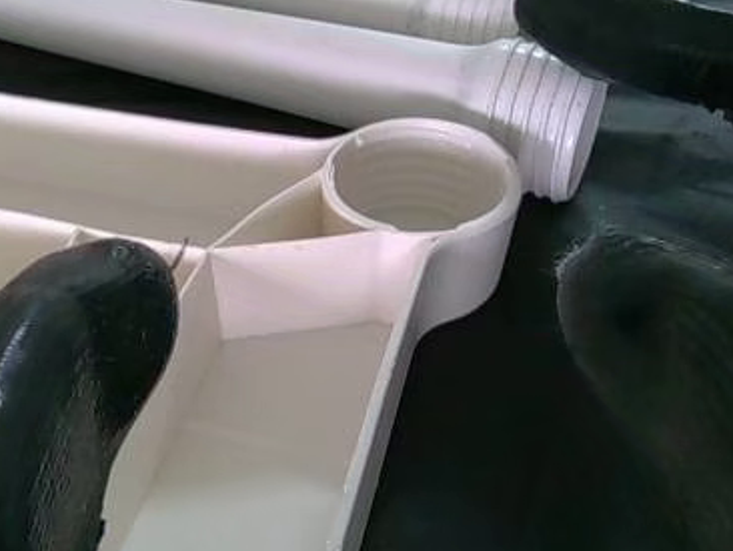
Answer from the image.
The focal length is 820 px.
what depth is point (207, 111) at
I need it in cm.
31.2 cm
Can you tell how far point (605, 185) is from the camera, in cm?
28.7 cm
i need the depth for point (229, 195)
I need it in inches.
9.8 in
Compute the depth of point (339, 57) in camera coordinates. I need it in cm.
28.6 cm
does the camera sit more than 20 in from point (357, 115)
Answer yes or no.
No
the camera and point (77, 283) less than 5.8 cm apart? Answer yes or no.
No
